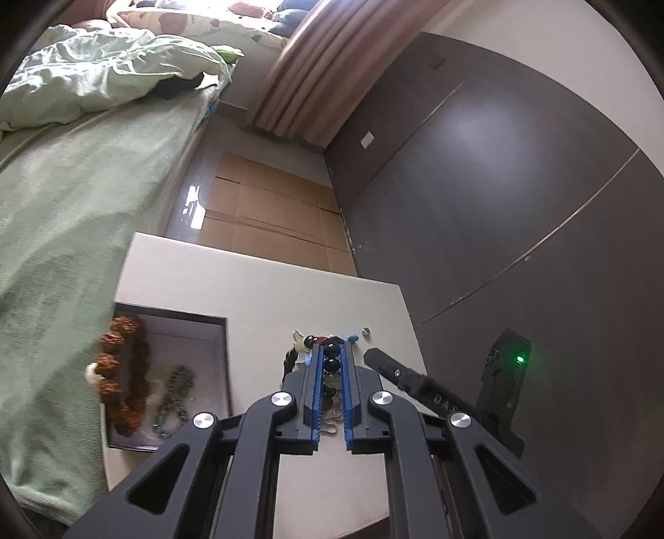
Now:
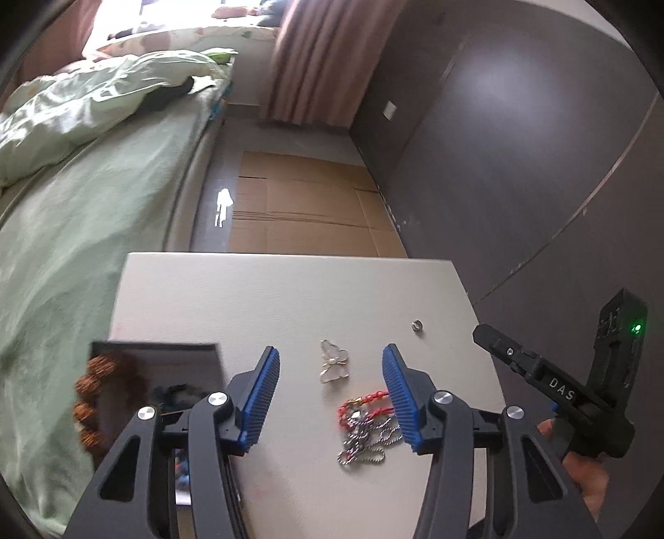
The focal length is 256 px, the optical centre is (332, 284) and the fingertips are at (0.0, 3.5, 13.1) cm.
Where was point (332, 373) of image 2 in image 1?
[299, 358]
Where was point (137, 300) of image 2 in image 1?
[142, 276]
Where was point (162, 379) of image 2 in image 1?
[163, 349]
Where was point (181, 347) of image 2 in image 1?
[198, 318]
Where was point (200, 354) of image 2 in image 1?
[208, 327]
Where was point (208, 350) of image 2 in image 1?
[216, 325]
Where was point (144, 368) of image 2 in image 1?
[150, 336]
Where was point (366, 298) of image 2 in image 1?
[327, 304]
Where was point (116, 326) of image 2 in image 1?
[120, 296]
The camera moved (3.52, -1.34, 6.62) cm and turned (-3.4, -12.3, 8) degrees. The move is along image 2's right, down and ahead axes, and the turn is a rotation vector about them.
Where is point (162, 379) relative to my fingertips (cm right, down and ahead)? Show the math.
Same point in image 1: (163, 349)
Lens distortion: too large to triangulate
Depth ≈ 17.0 cm
Right of the camera ≈ -14.4 cm
Down from the camera ≈ 8.1 cm
Offset = (right, down, depth) - fingertips = (-14.4, 8.1, 17.0) - (0.0, 3.5, 13.1) = (-14.4, 4.6, 3.9) cm
Is that point where the fingertips would close? no
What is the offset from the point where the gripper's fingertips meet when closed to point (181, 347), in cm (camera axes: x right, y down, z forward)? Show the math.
Same point in image 1: (198, 318)
Lens distortion: too large to triangulate
Depth ≈ 14.9 cm
Right of the camera ≈ -10.3 cm
Down from the camera ≈ 4.3 cm
Offset = (right, down, depth) - fingertips = (-10.3, 4.3, 14.9) - (0.0, 3.5, 13.1) = (-10.3, 0.8, 1.8) cm
Is that point where the fingertips would close? no
